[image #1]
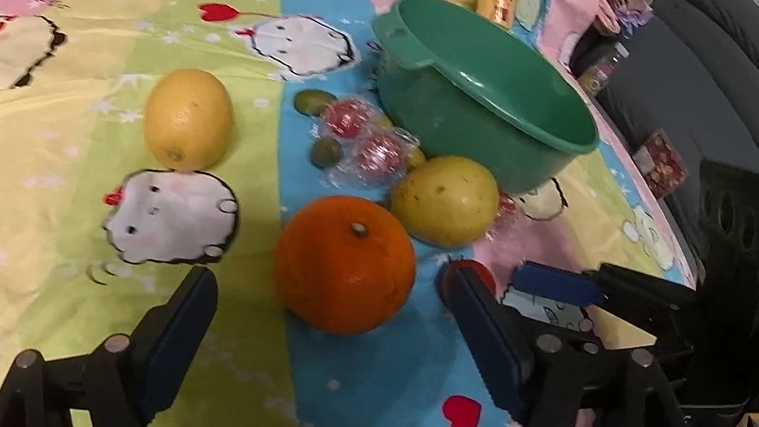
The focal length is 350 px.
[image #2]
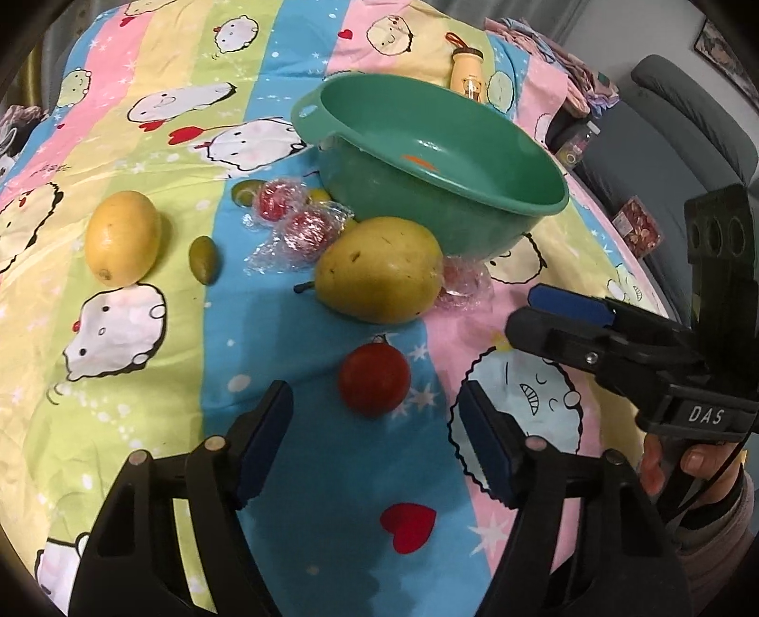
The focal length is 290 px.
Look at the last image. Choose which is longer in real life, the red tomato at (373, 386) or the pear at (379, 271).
The pear
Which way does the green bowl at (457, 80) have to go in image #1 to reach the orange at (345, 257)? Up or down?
Down
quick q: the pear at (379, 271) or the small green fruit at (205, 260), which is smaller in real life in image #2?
The small green fruit
